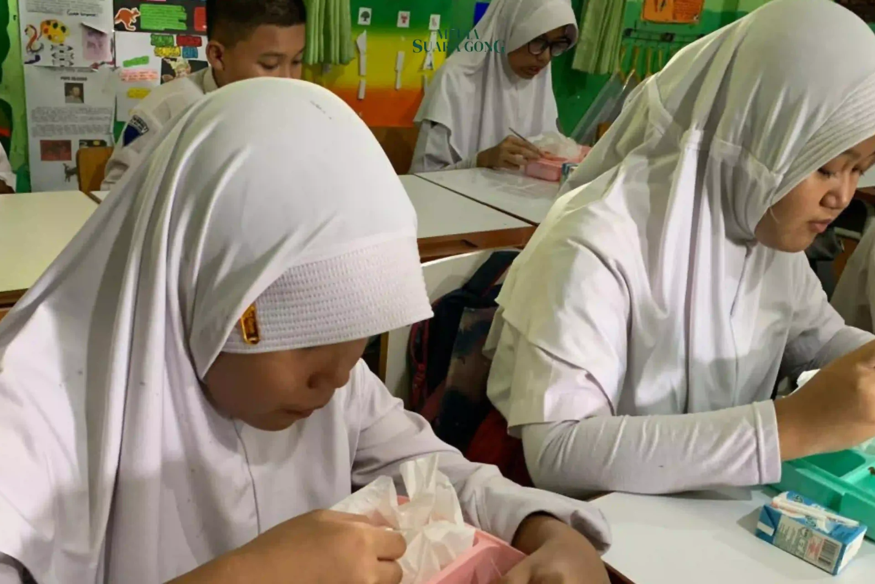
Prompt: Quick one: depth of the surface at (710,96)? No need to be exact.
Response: approx. 126 centimeters

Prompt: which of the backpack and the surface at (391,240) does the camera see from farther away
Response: the backpack

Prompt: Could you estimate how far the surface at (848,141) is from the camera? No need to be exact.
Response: approx. 119 centimeters

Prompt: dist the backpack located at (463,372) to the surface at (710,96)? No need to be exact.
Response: approx. 48 centimeters

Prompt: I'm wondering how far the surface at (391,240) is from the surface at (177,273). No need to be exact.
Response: approx. 19 centimeters

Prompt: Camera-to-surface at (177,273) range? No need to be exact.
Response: approx. 86 centimeters

